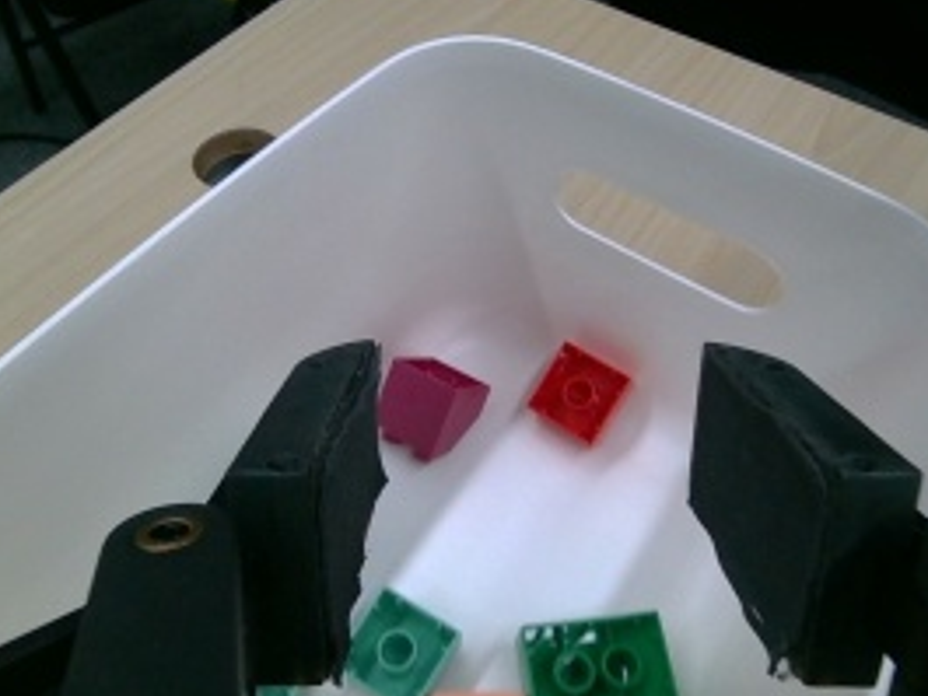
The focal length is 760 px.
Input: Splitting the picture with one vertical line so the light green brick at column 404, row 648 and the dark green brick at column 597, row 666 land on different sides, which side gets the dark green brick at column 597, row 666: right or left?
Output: Right
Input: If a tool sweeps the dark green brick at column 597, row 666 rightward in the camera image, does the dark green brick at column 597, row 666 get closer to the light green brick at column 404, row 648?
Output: No
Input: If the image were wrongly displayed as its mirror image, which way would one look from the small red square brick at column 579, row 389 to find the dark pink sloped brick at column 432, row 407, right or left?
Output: Right
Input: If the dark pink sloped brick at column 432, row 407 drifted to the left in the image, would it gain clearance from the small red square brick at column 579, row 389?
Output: Yes
